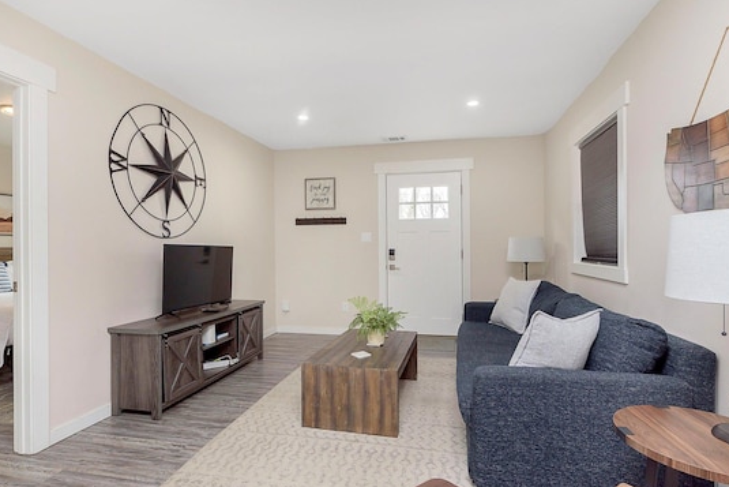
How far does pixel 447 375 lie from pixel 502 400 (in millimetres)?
1866

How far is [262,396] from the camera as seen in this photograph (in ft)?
10.2

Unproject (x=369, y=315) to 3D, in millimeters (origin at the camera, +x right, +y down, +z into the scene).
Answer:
(37, 525, 2941)

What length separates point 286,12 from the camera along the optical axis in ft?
7.20

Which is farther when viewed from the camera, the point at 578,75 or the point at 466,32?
the point at 578,75

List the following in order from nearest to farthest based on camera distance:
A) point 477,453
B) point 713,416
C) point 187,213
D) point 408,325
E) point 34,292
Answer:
point 713,416, point 477,453, point 34,292, point 187,213, point 408,325

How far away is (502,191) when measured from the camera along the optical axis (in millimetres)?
4879

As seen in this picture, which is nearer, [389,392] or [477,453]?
[477,453]

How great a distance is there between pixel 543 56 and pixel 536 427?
234cm

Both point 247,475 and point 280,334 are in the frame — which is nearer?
point 247,475

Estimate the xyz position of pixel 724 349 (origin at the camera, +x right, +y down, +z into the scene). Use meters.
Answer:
(1.46, 0.43, 1.67)

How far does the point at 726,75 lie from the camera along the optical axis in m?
1.63

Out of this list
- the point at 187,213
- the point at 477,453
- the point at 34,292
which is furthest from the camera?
the point at 187,213

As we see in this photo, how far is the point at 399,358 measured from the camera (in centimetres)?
269

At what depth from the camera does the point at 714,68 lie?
170 centimetres

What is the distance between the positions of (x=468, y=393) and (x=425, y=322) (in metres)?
3.00

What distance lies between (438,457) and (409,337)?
1.18 meters

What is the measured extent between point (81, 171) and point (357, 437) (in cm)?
241

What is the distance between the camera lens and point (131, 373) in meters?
2.74

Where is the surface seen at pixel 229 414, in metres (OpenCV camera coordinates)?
(-0.94, 1.18, 2.78)

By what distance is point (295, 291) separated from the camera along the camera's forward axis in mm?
5376

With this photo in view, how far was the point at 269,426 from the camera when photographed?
2577 millimetres

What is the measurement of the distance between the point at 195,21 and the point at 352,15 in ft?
2.93
